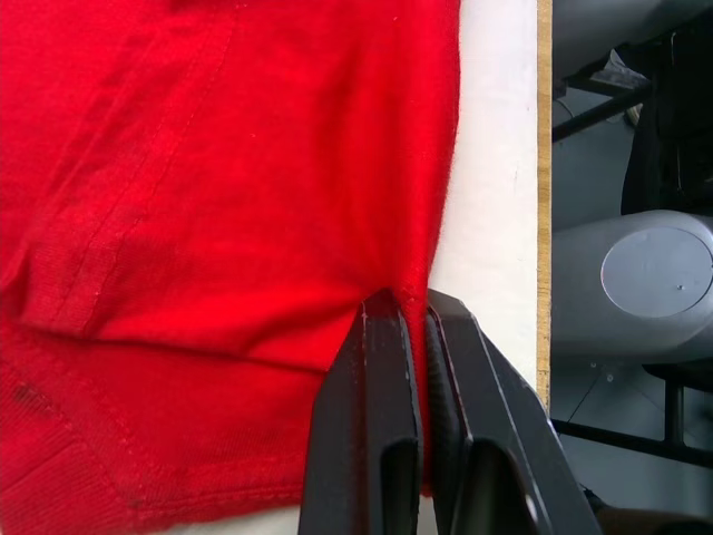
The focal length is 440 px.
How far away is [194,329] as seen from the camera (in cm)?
9.4

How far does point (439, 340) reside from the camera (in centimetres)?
7.0

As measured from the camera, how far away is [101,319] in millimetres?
93

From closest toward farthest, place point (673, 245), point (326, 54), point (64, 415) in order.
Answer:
point (64, 415), point (326, 54), point (673, 245)

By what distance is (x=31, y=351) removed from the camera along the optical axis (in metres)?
0.091

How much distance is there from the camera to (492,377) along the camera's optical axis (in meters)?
0.065

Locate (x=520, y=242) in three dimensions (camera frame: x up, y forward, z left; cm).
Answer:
(0.7, 12.0, -4.5)

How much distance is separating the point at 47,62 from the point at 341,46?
79mm

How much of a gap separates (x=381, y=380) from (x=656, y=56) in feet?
1.294

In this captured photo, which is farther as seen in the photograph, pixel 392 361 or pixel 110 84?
pixel 110 84

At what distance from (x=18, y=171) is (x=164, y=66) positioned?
0.148 feet

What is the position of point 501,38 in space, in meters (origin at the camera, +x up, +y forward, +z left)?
(0.073, 0.139, -0.046)

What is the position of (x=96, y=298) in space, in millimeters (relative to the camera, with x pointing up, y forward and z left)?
(-7, 93, 56)

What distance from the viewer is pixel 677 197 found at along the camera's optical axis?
312 mm

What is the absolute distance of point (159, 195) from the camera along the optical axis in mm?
104

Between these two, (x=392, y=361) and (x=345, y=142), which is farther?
(x=345, y=142)

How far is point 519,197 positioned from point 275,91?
0.241ft

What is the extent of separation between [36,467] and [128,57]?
102 mm

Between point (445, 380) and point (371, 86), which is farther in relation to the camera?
point (371, 86)

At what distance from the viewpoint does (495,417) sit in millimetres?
60

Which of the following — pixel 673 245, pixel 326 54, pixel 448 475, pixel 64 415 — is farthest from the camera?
pixel 673 245

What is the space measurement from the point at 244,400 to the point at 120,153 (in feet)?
0.228

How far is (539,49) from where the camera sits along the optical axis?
0.457 feet
